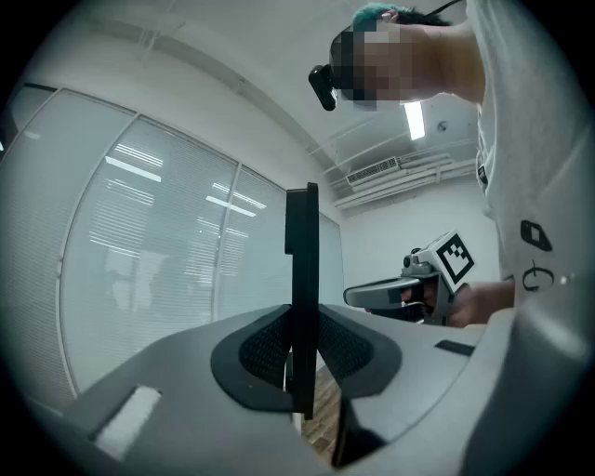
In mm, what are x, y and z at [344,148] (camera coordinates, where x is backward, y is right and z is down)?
(-2073, 781, -1500)

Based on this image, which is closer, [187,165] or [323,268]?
[187,165]

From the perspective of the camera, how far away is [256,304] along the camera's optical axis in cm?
113.5

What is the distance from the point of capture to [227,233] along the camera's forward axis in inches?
42.52

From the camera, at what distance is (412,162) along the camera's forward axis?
1767 millimetres

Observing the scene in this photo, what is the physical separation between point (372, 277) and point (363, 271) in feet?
0.564

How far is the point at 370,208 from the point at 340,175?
36.08 inches

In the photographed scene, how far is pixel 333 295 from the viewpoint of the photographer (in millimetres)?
2051

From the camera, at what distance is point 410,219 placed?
2063 mm

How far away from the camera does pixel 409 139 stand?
5.590 feet

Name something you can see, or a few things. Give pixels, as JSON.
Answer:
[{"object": "handset", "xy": [301, 306]}]

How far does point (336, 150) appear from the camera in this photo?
210.9cm

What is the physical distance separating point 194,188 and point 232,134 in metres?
0.782

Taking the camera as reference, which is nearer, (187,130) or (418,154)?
(187,130)

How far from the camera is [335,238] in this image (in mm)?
2456

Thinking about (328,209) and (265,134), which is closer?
(265,134)

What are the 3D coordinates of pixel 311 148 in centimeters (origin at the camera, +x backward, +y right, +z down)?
(-225.6, 24.6, -158.9)

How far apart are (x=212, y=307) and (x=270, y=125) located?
2.298 m
